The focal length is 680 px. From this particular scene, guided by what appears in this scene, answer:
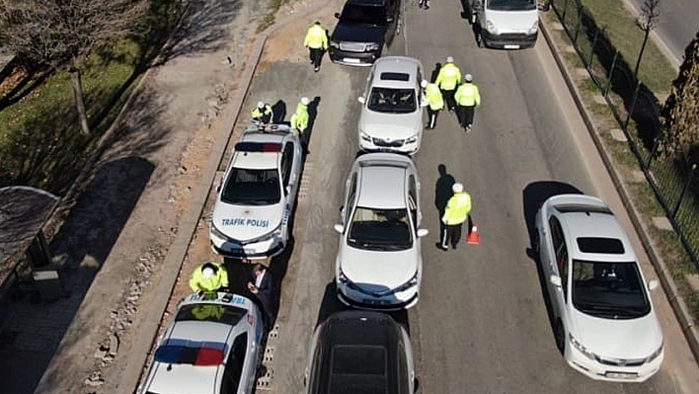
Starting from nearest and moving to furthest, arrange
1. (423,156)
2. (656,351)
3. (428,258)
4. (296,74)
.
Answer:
(656,351) → (428,258) → (423,156) → (296,74)

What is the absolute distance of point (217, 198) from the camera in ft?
49.0

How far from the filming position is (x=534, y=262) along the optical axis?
47.7 feet

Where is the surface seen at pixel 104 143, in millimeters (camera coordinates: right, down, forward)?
(-6697, -1455, 18453)

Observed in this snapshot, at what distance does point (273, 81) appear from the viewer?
20656 millimetres

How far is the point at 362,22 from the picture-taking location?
69.9 ft

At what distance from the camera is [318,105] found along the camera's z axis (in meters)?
19.5

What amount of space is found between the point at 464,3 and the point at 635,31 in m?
6.38

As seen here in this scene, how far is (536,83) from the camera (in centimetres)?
2059

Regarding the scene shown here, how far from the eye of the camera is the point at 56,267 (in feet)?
48.9

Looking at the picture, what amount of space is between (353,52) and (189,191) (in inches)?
271

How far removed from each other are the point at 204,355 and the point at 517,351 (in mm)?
5798

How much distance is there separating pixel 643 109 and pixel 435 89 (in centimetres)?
626

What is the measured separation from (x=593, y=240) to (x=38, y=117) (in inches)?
626

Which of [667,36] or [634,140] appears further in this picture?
[667,36]

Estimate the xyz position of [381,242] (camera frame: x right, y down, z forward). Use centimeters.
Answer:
(63, 90, 1335)

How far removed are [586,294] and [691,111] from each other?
6.81 metres

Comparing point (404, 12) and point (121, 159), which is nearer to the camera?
point (121, 159)

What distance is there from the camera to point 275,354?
41.9 ft

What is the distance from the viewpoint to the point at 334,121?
1884 cm

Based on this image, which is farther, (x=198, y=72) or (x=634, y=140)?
(x=198, y=72)

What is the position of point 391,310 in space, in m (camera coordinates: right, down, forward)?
(0.80, 2.17, 12.90)

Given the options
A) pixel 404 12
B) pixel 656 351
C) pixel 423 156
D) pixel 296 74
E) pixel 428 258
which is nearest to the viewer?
pixel 656 351
